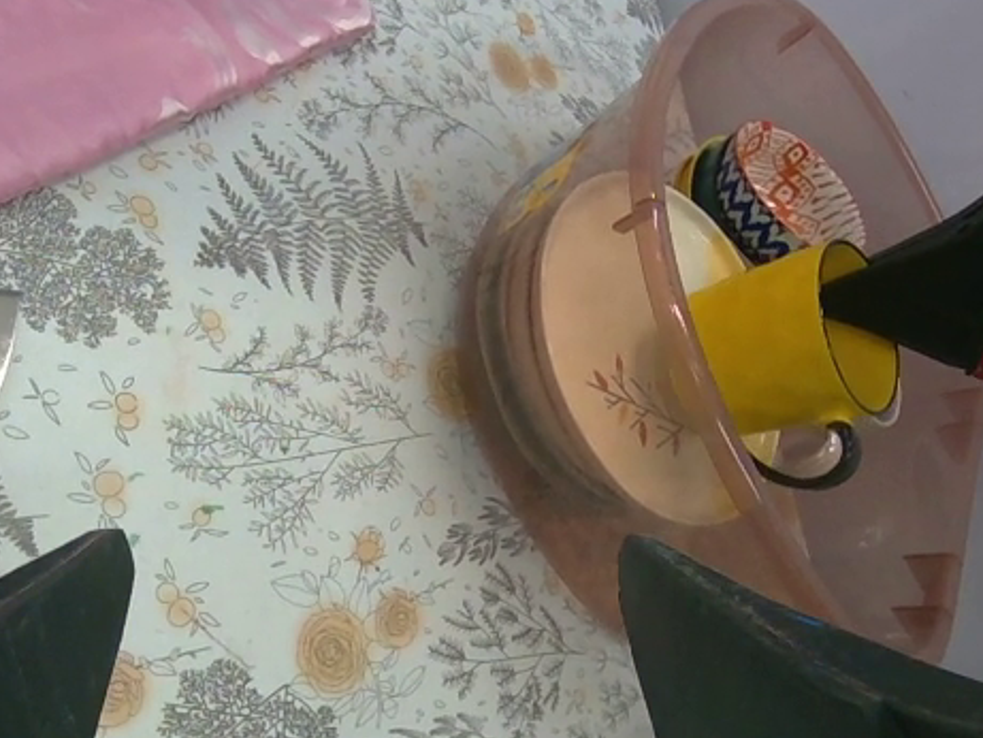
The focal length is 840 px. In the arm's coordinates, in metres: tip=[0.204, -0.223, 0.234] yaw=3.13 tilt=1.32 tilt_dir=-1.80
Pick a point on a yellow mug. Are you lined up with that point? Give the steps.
Yellow mug: at (792, 370)
Spot straight below the gripper: (6, 659)
Gap right in the picture ≈ 0.286 m
Gap up in the picture ≈ 0.142 m
Picture right, in the arm's axes = (cos(yaw), sin(yaw)) = (cos(3.13), sin(3.13)) = (-1.000, 0.012)
Picture up, in the arm's axes = (-sin(yaw), cos(yaw)) = (-0.012, -1.000)
Move = gap right · picture right + gap up · picture up = 0.286 · (-1.000, 0.012) + 0.142 · (-0.012, -1.000) = (-0.288, -0.139) m
Target = tip + move = (0.204, -0.223) + (-0.288, -0.139) = (-0.084, -0.362) m
Distance to move = √((-0.288)² + (-0.139)²) = 0.320 m
Lined up (within 0.02 m)? 0.320 ≥ 0.02, so no
